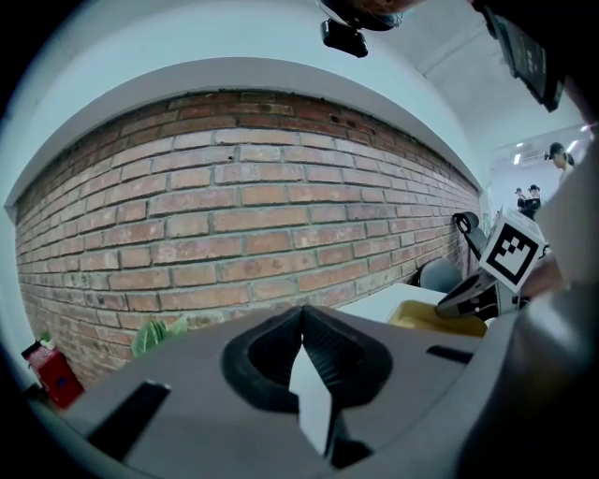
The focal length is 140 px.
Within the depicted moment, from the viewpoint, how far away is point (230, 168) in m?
0.305

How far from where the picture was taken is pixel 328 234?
0.378m

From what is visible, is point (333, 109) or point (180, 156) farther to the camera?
point (333, 109)

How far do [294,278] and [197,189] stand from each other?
0.319m

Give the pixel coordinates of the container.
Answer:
[424, 314]

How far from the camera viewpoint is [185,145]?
0.268 m

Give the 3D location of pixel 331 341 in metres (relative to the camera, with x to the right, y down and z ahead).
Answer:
(0.019, 0.062, 0.072)

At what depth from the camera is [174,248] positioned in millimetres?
261

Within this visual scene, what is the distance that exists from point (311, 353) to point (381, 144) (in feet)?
2.260

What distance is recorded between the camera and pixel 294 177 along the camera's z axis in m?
0.353

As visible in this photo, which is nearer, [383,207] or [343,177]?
[343,177]

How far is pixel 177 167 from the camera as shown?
0.263 m

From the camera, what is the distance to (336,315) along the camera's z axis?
87 mm

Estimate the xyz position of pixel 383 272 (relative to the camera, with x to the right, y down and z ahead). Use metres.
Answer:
(0.287, 0.118, 0.439)

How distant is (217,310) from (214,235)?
0.177 m

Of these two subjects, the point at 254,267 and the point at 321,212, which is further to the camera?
the point at 321,212

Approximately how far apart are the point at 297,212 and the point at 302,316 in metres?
0.282

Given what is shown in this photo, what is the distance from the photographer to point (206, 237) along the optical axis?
286mm
